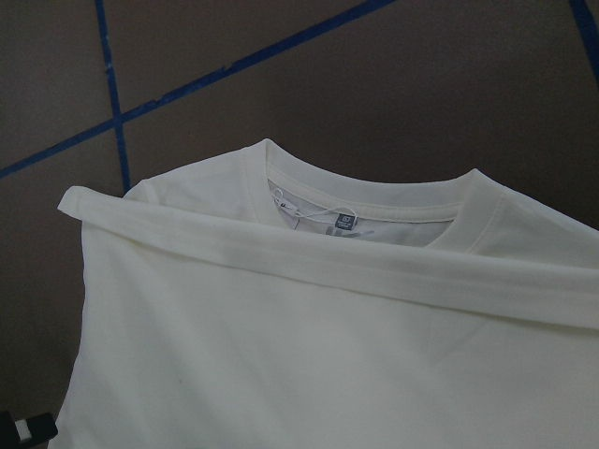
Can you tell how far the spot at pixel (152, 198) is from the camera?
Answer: 39.5 cm
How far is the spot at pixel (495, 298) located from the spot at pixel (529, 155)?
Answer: 9.7 cm
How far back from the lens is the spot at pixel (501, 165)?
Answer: 29.2 cm
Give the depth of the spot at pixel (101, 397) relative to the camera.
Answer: 39.8 cm
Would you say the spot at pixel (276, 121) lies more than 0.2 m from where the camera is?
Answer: yes
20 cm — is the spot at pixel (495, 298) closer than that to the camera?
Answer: no
